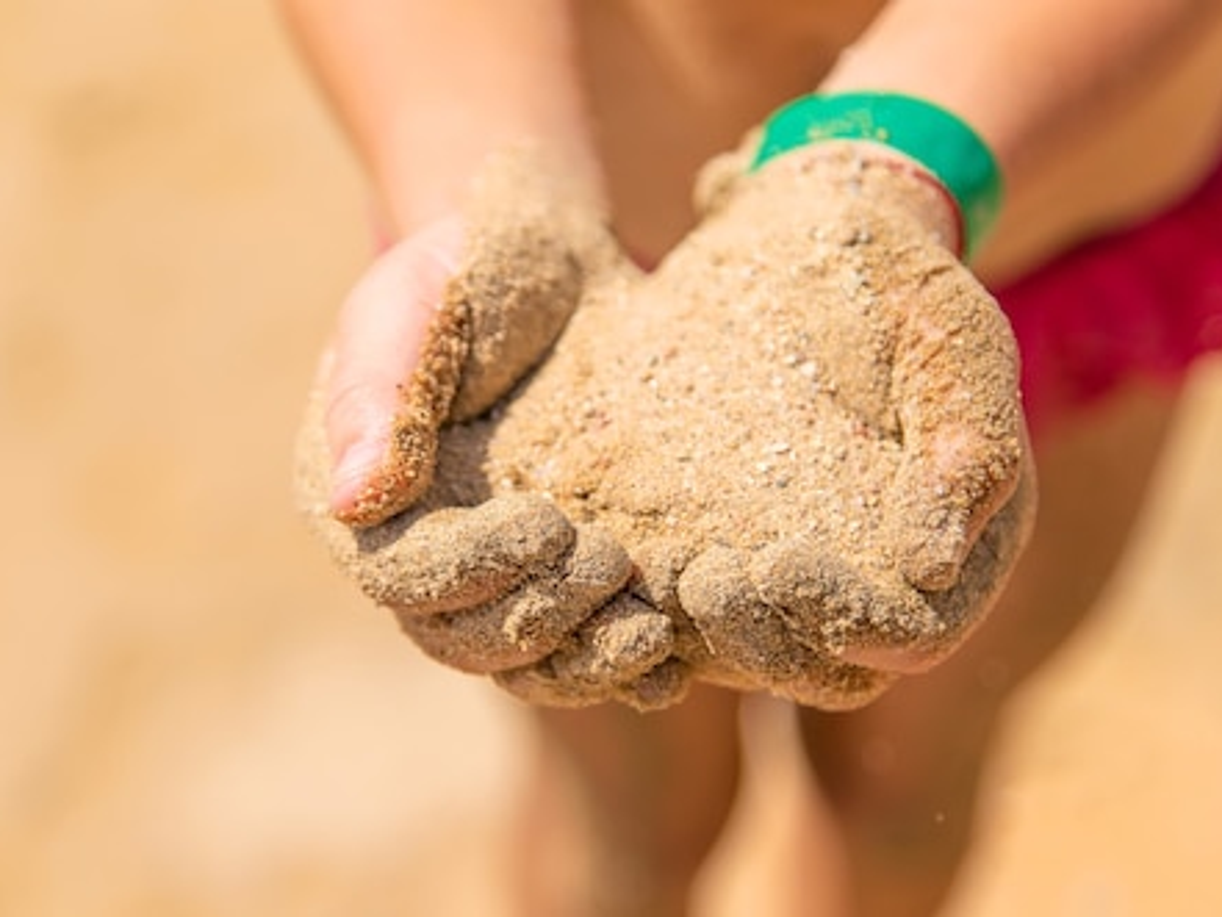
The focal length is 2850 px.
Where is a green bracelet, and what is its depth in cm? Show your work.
Pixel: (901, 137)
Edge pixels: (782, 106), (1001, 184)
Size in the image = √((1001 − 782)² + (184 − 106)²) = 232 px
Physical size ≈ 4.8 cm
Distance = focal length × physical size / size in the image = 2850 × 4.8 / 232 = 59.0 cm
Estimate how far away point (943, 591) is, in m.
0.518
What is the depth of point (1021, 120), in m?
0.610
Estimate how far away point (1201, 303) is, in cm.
73.3
